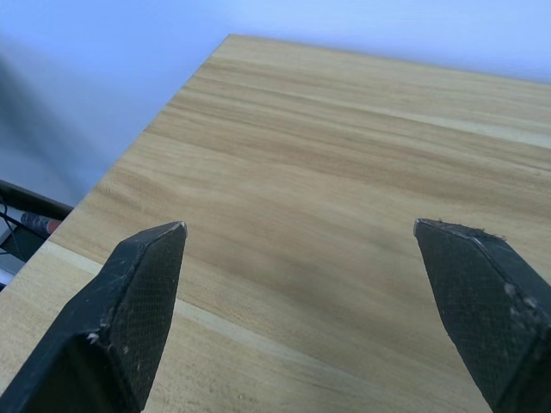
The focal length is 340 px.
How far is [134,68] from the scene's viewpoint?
35.3 cm

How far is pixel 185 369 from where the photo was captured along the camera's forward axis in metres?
0.125

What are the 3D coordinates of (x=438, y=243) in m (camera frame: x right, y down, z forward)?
(0.044, 0.010, 0.089)

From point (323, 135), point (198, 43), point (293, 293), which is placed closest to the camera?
point (293, 293)

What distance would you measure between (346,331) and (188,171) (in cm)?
11.6

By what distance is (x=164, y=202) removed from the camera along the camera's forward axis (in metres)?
0.176

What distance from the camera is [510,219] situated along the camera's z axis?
143 millimetres

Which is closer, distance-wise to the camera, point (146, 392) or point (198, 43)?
point (146, 392)

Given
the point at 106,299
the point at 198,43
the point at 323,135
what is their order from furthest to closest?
the point at 198,43
the point at 323,135
the point at 106,299

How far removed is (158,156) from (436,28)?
7.32 inches

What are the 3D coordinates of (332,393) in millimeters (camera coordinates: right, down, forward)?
(20, 64, 113)

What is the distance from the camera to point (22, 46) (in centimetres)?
40.7

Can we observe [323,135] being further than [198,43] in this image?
No

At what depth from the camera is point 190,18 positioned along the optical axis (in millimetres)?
276

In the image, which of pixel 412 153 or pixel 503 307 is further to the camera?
pixel 412 153

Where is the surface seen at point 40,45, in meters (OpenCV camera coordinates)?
(-0.268, -0.183, 0.390)

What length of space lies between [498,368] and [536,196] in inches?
4.56

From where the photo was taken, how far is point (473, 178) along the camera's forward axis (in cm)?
15.8

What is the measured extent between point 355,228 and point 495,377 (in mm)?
88

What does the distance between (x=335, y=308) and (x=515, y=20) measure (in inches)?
7.48

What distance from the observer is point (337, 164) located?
174 millimetres

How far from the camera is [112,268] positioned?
2.75 inches

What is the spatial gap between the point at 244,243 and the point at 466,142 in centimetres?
12.3
